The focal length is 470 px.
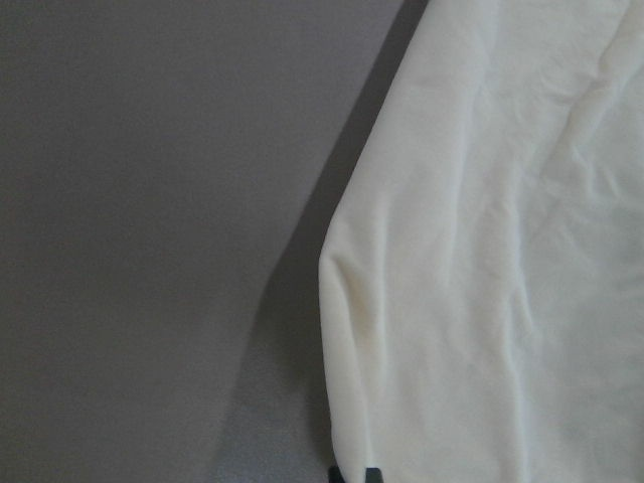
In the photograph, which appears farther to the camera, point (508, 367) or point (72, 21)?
point (508, 367)

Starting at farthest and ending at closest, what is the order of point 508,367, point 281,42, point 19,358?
point 508,367
point 281,42
point 19,358

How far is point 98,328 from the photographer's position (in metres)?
0.16

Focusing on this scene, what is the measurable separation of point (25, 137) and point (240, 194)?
0.234 ft

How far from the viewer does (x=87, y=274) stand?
15.8 centimetres

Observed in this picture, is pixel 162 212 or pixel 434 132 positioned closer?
pixel 162 212

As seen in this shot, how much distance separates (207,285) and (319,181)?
2.24 inches

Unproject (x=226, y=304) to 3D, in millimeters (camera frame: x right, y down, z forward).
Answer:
(-35, 22, 171)

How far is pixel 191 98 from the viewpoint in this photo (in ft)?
0.54

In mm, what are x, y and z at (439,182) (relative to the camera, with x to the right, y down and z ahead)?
(47, -25, 188)

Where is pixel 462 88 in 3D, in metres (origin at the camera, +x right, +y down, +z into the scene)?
(0.058, -0.065, 0.195)

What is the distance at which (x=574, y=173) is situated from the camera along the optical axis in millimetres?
207

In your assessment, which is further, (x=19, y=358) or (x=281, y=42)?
(x=281, y=42)

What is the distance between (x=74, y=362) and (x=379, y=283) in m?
0.11

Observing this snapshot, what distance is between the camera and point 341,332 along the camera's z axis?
0.16 m

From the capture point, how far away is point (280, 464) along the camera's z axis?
179 mm

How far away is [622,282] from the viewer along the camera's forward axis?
212 millimetres

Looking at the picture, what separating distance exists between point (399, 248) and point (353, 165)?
1.46 inches

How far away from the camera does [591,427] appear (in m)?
0.21

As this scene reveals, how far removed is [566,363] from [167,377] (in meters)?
0.17

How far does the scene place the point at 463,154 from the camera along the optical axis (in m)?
0.19

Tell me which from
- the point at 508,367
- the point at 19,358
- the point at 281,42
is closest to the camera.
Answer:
the point at 19,358

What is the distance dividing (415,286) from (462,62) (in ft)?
0.31
